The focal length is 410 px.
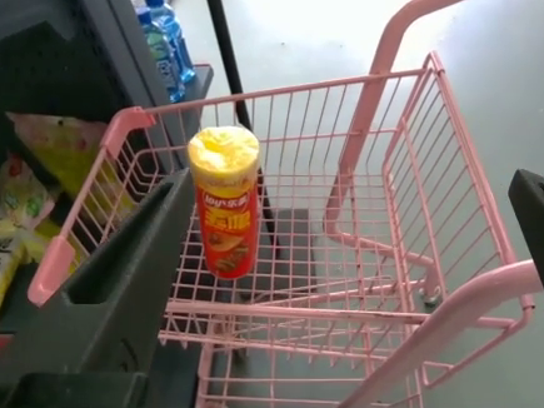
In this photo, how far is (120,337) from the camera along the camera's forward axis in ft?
0.27

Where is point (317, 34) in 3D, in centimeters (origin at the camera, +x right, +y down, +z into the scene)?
(26.4, -96.4, 228.9)

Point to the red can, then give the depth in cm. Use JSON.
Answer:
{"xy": [226, 202], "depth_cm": 43.1}

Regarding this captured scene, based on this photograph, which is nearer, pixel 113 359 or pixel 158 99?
pixel 113 359

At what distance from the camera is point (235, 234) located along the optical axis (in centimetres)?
47.8

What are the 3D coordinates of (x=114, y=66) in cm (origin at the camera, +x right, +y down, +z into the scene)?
(-22.6, -20.0, 62.0)

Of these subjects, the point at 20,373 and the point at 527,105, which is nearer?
the point at 20,373

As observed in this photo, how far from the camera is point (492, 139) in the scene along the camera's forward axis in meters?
1.60

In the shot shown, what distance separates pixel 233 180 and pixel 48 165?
1.424ft

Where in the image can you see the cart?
(433, 159)

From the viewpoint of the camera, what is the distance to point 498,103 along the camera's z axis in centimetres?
172.2

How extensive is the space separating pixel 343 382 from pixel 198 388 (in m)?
0.35

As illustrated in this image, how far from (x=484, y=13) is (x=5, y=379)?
2.69 m

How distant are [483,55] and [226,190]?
2.03 m

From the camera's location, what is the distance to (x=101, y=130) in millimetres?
634

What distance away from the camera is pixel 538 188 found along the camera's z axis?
0.10 m

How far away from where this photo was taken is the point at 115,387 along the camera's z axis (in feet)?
0.21

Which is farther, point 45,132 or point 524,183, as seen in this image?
point 45,132

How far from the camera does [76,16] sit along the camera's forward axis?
55.5cm
